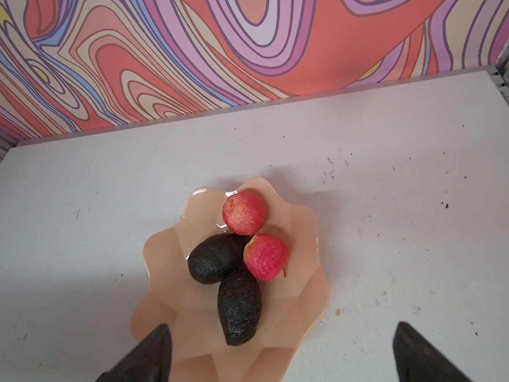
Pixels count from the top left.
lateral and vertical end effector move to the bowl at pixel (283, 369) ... right: 1 centimetre; down: 17 centimetres
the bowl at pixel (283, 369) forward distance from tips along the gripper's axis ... 8 centimetres
